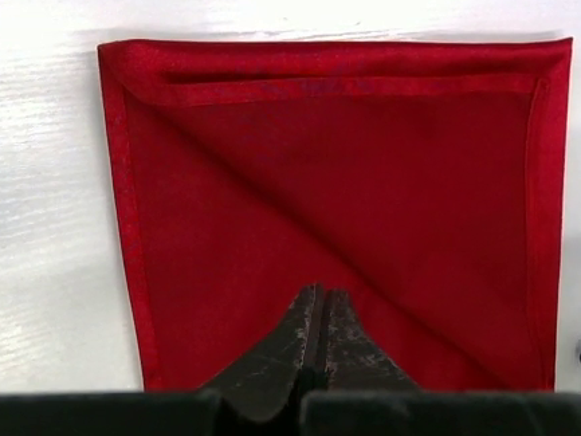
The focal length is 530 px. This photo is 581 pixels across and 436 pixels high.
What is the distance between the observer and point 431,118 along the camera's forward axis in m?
0.263

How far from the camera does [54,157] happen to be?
8.79 inches

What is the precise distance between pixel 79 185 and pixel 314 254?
0.110 m

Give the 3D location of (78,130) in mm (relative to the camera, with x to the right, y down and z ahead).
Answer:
(-85, -35, 224)

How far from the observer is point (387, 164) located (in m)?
0.261

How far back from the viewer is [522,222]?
0.977 feet

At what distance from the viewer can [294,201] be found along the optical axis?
0.821ft

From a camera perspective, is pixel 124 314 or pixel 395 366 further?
pixel 124 314

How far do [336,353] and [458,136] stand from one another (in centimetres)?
20.7

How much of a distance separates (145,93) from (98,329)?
10.5cm

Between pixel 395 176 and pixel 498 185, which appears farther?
pixel 498 185

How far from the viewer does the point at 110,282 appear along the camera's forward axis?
23.9 cm

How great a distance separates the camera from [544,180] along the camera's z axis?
296 millimetres

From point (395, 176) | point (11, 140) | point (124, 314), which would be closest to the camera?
point (11, 140)

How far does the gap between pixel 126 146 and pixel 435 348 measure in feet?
0.652

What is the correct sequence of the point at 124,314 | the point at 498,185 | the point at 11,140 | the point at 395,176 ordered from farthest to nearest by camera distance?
the point at 498,185, the point at 395,176, the point at 124,314, the point at 11,140

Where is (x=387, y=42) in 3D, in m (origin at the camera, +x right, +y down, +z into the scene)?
(0.045, -0.081, 0.242)

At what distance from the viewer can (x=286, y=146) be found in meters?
0.242

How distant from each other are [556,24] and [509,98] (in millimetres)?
54

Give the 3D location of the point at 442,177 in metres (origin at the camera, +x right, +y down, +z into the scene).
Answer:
(0.081, -0.021, 0.274)

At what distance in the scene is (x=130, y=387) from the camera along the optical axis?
0.818ft

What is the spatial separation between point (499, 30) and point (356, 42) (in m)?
0.090

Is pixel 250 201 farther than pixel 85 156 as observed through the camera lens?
Yes
